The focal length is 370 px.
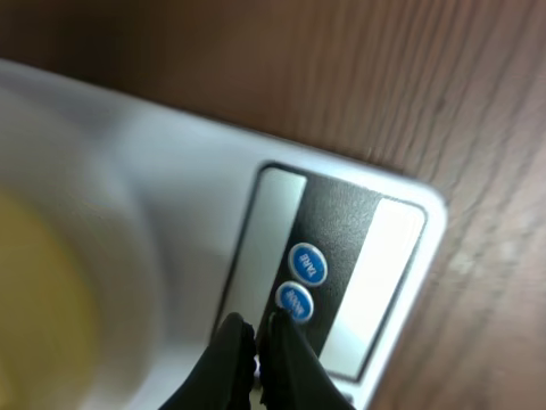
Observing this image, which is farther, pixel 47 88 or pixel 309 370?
pixel 47 88

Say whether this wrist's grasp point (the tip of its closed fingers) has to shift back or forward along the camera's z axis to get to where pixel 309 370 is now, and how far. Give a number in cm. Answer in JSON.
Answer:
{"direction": "back", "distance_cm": 3.0}

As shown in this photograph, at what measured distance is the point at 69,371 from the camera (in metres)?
0.125

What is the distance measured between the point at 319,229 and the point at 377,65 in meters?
0.057

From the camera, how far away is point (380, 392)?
0.146 meters

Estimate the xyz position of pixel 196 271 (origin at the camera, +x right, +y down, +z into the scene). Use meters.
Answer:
(-0.026, 0.023, 0.125)

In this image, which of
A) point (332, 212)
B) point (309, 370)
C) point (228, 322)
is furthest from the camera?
point (332, 212)

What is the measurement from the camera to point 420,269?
0.394 feet

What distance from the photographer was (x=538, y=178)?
123 mm

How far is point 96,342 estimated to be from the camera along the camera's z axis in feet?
0.427

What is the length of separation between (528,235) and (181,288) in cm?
12.0

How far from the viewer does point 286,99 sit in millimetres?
126

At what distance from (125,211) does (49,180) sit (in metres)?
0.027

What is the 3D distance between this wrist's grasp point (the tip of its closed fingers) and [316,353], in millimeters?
41

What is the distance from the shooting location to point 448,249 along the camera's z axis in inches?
5.18

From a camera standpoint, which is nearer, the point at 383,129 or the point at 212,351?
the point at 212,351

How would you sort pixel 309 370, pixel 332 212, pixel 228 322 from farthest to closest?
1. pixel 332 212
2. pixel 228 322
3. pixel 309 370

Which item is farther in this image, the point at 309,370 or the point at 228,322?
the point at 228,322

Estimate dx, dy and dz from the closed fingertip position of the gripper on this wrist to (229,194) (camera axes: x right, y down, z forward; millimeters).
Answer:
(-9, -37, 19)

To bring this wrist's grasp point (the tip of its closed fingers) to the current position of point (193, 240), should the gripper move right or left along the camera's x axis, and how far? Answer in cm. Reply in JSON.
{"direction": "left", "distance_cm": 2.2}

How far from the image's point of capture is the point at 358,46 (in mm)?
120

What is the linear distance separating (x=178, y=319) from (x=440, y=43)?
12.7 cm

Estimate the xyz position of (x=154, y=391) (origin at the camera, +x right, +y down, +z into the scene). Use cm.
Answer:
(-4.5, 7.0, 13.7)

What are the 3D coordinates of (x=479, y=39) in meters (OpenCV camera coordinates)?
(0.064, -0.051, 0.116)

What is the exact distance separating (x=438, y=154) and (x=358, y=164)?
31 mm

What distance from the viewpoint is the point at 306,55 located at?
12.3 centimetres

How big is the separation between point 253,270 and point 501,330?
3.69 inches
